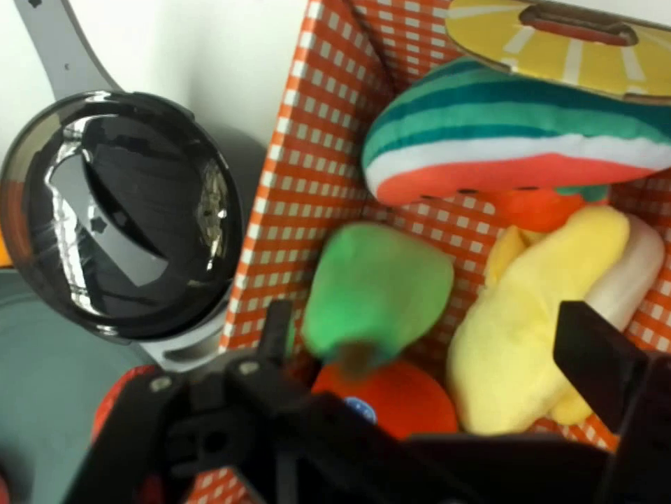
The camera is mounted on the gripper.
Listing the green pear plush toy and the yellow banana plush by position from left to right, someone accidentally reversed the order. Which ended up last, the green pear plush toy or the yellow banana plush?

The green pear plush toy

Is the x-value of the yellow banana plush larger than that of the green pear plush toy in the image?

Yes

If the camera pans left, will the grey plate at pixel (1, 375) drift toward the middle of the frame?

Yes

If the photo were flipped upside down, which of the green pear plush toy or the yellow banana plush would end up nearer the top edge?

The yellow banana plush

